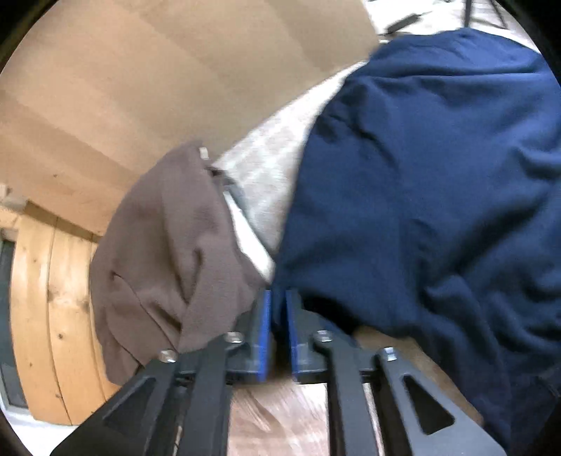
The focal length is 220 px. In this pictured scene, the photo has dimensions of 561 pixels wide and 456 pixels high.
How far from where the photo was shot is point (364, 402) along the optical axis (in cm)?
4.5

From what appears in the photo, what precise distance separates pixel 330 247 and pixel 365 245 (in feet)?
0.073

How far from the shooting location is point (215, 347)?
72 millimetres

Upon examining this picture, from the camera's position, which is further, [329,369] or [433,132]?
[433,132]

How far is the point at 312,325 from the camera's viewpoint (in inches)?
3.51

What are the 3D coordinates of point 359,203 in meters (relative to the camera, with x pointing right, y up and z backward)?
(0.054, 0.023, -0.136)

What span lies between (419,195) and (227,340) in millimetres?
144

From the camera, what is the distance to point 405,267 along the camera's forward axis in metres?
0.118

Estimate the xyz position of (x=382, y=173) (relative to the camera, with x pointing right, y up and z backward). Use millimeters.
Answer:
(75, 46, -137)

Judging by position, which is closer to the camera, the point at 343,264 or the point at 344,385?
the point at 344,385

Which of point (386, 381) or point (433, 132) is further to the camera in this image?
point (433, 132)

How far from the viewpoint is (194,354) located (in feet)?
0.237

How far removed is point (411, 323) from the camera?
0.106 meters

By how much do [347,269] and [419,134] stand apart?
0.426ft

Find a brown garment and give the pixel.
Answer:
(168, 253)

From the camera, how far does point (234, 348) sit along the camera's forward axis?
7.2cm

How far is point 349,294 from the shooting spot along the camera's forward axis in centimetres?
11.9

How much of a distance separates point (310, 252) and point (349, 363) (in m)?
0.078
